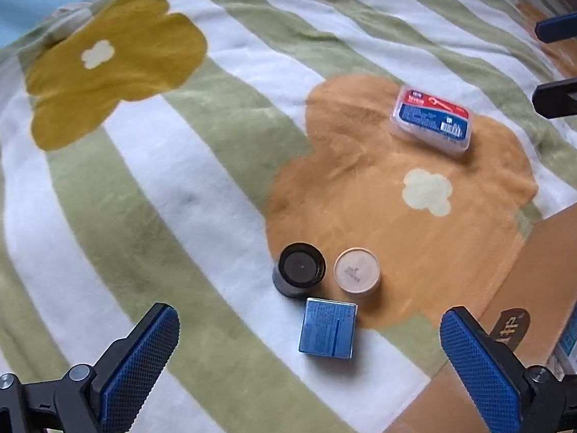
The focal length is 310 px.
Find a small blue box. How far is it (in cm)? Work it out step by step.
Location: (328, 328)
Opposite edges: (302, 325), (354, 332)
Apparent span = sqrt((354 - 302)^2 + (332 - 325)^2) = 52 px
Physical span: about 3.5 cm
Distance = focal length * physical span / apparent span = 310 * 3.5 / 52 = 20.9 cm
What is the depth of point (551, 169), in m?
0.285
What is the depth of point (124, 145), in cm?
25.5
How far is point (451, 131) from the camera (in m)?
0.265
